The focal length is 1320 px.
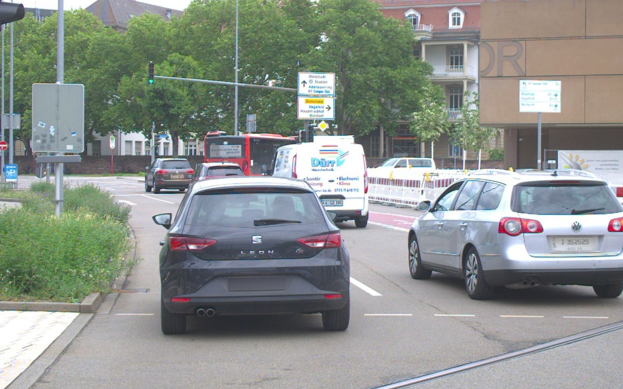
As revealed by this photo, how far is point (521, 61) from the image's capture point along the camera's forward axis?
50141 mm

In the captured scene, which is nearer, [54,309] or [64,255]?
[54,309]

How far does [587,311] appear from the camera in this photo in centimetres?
1464

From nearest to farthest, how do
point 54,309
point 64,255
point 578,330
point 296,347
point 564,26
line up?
point 296,347
point 578,330
point 54,309
point 64,255
point 564,26

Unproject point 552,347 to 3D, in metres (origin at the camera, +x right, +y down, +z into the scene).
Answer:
(2.10, 1.33, 11.56)

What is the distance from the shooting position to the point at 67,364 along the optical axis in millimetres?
10602

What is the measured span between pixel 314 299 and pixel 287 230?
2.08 feet

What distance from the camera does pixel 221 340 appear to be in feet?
39.9

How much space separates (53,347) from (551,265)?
5.43 m

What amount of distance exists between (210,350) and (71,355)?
3.90 feet

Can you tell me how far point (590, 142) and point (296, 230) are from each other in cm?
4288

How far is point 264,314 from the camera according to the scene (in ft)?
36.3

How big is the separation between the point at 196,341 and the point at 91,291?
333 centimetres

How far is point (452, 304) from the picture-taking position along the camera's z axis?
15.4 meters

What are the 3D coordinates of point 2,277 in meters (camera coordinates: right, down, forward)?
(-3.53, 0.94, 15.10)

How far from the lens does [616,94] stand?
4864 centimetres

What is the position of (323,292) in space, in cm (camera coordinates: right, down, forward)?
(10, 83, 1130)

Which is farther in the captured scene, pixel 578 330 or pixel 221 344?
pixel 578 330

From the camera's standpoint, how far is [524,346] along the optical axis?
11.6 metres

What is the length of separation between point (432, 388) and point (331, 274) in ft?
6.76

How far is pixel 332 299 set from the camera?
36.9 ft

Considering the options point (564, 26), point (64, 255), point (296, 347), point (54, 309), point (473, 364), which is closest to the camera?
point (473, 364)
